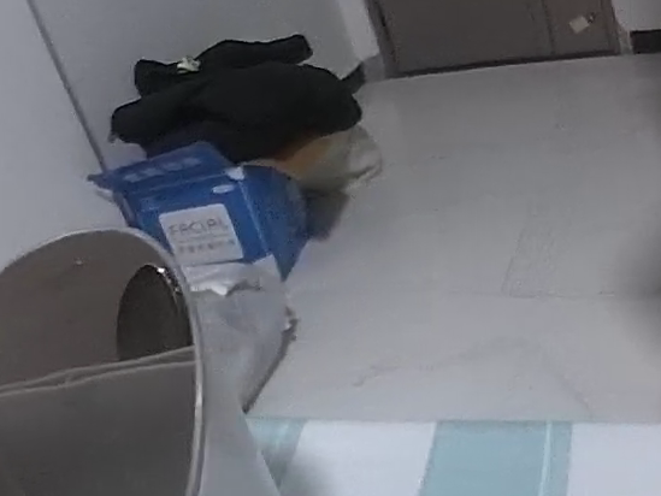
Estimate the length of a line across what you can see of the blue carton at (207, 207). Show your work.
Actual size ~ 38.9 cm
Endpoints: (119, 207), (304, 209)
Size in pixels = sqrt((304 - 119)**2 + (209 - 207)**2) = 185 px
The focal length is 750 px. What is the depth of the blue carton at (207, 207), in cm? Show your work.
Distance = focal length * actual size / size in pixels = 750 * 38.9 / 185 = 157.7 cm
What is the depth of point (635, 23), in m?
2.016
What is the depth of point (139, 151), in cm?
147.8
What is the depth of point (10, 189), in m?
1.258
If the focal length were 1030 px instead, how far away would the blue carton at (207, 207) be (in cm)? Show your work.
Distance = focal length * actual size / size in pixels = 1030 * 38.9 / 185 = 216.6 cm
